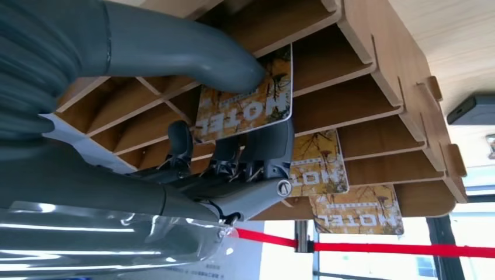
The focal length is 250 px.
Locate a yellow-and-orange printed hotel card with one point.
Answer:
[248,96]

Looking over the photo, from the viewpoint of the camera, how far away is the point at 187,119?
15.6 cm

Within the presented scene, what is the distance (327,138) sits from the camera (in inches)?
6.13
